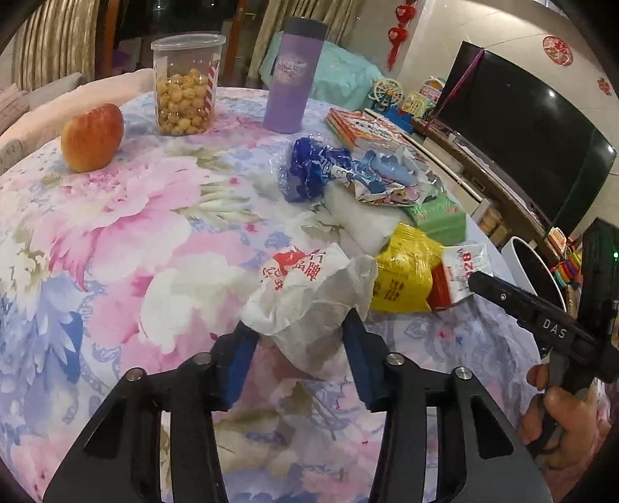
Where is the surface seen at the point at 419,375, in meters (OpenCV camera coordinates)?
(0.041, 0.041, 0.065)

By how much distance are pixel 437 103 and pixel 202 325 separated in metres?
1.81

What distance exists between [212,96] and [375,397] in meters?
0.37

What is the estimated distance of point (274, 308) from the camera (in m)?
0.10

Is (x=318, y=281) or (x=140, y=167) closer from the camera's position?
(x=318, y=281)

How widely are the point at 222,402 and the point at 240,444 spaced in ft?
0.19

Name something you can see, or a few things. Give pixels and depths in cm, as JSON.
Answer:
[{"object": "crumpled white wrapper", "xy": [310, 298], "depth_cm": 9.8}, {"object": "worktop", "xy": [116, 240], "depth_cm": 14.7}]

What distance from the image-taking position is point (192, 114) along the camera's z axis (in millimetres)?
269

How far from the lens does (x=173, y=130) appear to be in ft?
0.90

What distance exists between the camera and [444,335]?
16.3 centimetres

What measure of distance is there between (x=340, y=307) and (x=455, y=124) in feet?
5.50

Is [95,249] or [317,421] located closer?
[317,421]

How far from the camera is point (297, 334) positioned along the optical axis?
10.3cm

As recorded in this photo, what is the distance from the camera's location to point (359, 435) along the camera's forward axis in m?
0.11

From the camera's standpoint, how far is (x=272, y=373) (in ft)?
0.41

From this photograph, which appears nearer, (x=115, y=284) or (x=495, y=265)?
(x=115, y=284)

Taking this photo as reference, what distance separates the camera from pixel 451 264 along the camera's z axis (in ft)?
0.53

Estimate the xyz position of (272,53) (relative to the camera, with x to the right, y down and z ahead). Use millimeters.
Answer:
(-232, -1891, 1643)
